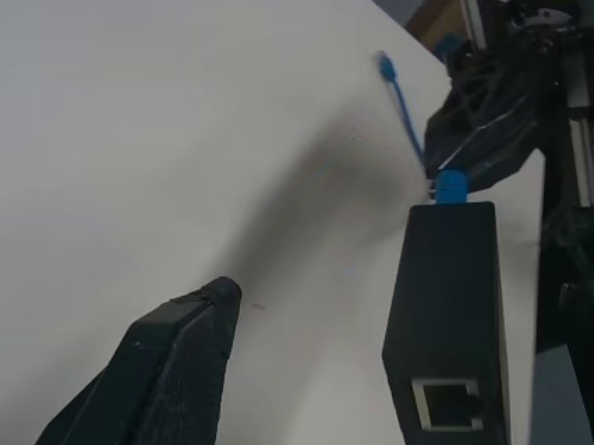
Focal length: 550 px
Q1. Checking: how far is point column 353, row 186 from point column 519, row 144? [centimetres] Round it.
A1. 20 centimetres

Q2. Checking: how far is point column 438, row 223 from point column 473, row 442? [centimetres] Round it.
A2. 5 centimetres

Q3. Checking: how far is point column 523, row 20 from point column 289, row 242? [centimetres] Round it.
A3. 16 centimetres

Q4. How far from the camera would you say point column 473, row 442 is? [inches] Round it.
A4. 4 inches

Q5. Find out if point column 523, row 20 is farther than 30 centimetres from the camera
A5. nope

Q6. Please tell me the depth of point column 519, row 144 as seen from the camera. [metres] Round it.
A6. 0.18 metres

